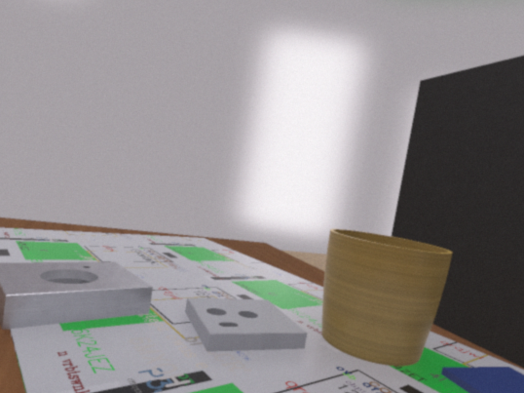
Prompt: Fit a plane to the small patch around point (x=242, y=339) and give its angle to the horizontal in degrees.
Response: 90

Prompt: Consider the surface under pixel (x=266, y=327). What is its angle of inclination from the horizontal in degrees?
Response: 0

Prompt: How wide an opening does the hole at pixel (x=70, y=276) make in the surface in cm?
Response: 3.5

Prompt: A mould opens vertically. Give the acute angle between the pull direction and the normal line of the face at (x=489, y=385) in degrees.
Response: 0

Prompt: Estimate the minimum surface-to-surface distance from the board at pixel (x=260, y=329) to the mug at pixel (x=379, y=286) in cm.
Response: 2.1

